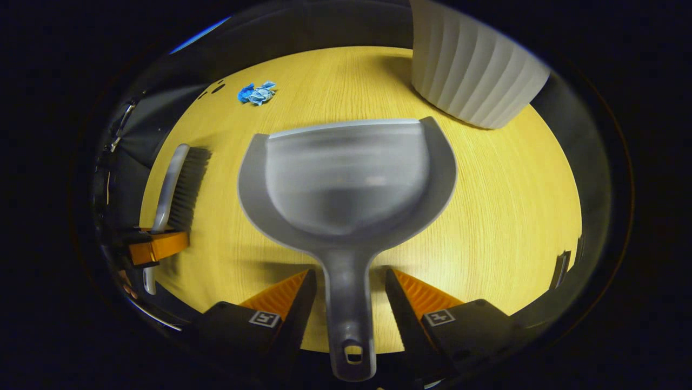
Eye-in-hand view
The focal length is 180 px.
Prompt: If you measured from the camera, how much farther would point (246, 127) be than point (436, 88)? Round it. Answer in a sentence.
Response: The depth offset of point (246, 127) relative to point (436, 88) is 2 inches.

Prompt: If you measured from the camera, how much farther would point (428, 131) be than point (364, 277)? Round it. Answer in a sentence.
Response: The depth offset of point (428, 131) relative to point (364, 277) is 2 inches.

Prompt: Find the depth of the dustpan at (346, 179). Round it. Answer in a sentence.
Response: From where the picture was taken, the dustpan at (346, 179) is about 6 inches away.

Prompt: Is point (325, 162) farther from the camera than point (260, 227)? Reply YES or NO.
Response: YES

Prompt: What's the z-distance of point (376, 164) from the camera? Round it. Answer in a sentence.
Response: Along the camera's viewing axis, point (376, 164) is 6 inches out.

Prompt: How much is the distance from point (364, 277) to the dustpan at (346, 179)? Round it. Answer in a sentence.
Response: A straight line from point (364, 277) to the dustpan at (346, 179) would be 4 inches long.

